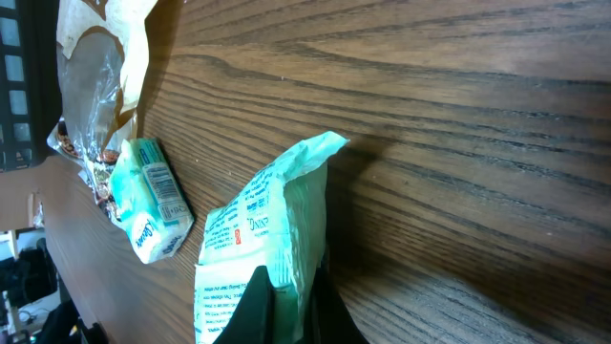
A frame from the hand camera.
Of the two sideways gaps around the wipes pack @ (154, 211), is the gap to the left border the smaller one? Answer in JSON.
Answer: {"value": "yes"}
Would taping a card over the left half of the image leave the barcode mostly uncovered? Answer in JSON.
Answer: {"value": "no"}
